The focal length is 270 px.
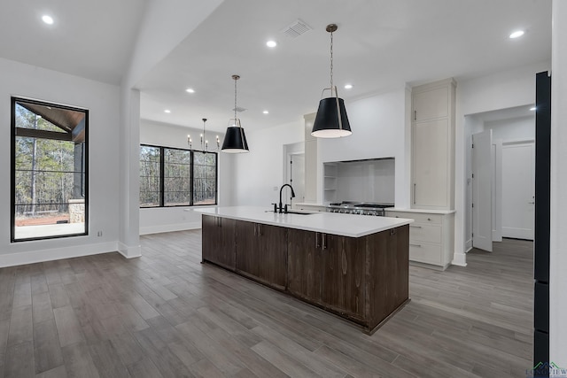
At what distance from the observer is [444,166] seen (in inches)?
163

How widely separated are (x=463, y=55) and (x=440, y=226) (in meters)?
2.26

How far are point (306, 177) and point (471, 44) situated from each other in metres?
3.57

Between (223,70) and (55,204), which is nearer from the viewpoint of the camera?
(223,70)

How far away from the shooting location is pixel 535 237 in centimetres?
122

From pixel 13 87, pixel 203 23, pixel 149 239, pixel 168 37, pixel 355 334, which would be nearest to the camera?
pixel 355 334

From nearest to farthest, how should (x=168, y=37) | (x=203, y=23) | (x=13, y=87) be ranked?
(x=203, y=23) → (x=168, y=37) → (x=13, y=87)

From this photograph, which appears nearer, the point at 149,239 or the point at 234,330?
the point at 234,330

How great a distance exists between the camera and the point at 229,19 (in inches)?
106

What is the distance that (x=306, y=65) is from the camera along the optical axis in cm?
371

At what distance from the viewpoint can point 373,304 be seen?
224 cm

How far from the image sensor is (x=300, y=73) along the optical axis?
398 centimetres

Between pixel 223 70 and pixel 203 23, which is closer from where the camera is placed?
pixel 203 23

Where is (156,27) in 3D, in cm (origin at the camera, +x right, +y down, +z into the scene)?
(-174, -222, 368)

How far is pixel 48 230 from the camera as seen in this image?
4539mm

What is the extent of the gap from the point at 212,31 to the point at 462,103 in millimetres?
3820

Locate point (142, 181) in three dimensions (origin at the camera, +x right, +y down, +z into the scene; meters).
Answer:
(-3.66, -0.21, 6.97)

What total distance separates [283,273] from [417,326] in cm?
134

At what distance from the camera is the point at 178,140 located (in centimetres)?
755

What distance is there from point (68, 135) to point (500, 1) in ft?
20.4

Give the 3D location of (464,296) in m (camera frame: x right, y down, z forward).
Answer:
(1.99, 1.18, 2.96)

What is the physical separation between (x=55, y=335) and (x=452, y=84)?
5.56 meters

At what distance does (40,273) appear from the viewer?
12.3 ft
